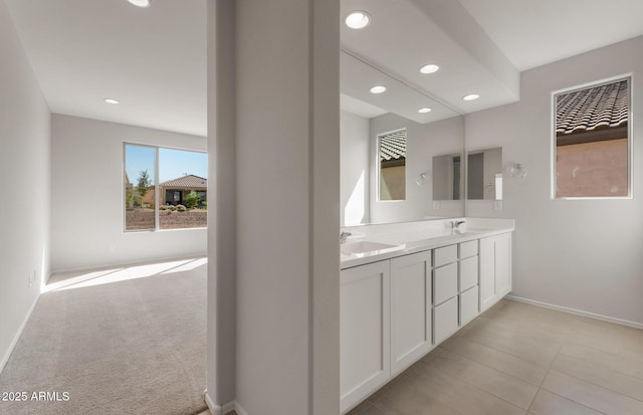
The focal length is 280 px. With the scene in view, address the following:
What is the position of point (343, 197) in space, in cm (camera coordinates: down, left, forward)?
(-9, -19, 241)

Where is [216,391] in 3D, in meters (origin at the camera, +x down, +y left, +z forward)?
(1.03, 0.59, 1.55)

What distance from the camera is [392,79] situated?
8.50 feet

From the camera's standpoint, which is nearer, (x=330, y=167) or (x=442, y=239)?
(x=330, y=167)

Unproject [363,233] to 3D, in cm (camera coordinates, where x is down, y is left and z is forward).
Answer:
(23, -37, 246)

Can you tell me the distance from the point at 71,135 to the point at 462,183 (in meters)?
6.42

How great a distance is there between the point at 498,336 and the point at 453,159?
2099mm

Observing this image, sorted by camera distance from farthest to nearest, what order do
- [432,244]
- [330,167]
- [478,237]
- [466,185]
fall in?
[466,185] > [478,237] > [432,244] > [330,167]

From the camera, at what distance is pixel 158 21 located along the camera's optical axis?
236 cm

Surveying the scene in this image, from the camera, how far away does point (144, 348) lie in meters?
2.27

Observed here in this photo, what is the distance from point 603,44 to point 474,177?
173 cm

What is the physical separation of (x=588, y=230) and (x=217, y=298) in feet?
12.0

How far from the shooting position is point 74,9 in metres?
2.19

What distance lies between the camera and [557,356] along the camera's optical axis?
2.17 m

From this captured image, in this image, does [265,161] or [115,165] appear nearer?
[265,161]

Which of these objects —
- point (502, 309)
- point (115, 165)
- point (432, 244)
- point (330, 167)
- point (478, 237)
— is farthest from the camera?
point (115, 165)

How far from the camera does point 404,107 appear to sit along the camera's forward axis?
2.90m

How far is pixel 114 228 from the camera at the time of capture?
5219 millimetres

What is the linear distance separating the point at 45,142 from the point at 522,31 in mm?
6252

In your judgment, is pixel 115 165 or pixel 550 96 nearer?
pixel 550 96

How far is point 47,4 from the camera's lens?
84.0 inches

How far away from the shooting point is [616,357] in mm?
2148

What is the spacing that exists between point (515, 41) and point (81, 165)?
21.7 feet
